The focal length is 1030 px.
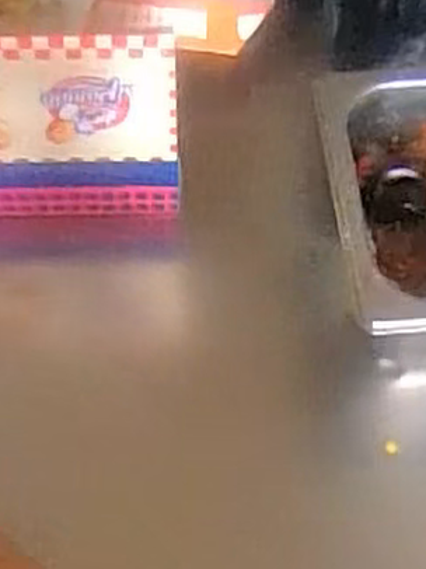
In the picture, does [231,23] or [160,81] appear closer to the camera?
[160,81]

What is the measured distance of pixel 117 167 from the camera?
65.0 cm

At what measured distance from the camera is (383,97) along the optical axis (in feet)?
2.08

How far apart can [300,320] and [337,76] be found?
0.583ft

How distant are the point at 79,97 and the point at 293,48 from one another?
27.1 cm

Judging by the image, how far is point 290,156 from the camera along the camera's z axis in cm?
79.1

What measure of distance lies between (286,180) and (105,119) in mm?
213

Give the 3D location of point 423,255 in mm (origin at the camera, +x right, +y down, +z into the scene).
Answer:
(124, -17, 616)

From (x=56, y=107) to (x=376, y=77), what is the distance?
190 millimetres

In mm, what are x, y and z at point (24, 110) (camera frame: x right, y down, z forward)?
(-109, -101, 600)

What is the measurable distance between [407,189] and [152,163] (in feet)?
0.52

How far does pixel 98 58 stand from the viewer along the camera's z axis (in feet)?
1.84

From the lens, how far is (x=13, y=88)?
58.2 centimetres

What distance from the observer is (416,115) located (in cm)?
64.9

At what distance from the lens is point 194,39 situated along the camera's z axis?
2.382 ft

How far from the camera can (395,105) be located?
0.65 m

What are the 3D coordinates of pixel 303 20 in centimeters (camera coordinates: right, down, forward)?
(6.9, -20.2, 80.0)

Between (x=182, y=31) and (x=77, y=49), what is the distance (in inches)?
7.47

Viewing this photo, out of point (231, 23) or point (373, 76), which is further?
point (231, 23)

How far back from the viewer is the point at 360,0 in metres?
0.78

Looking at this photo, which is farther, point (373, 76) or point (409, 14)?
point (409, 14)
